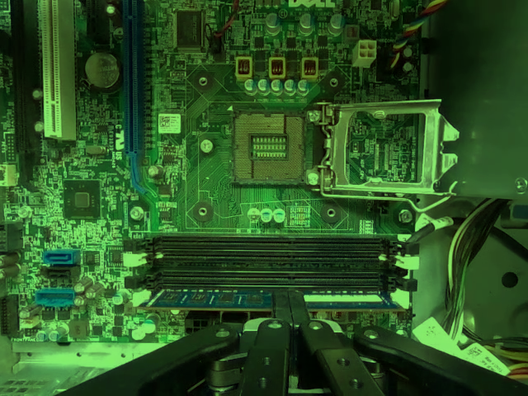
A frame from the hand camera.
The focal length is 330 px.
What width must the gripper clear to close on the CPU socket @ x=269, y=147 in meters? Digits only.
0.041
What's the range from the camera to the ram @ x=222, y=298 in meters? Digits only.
0.177
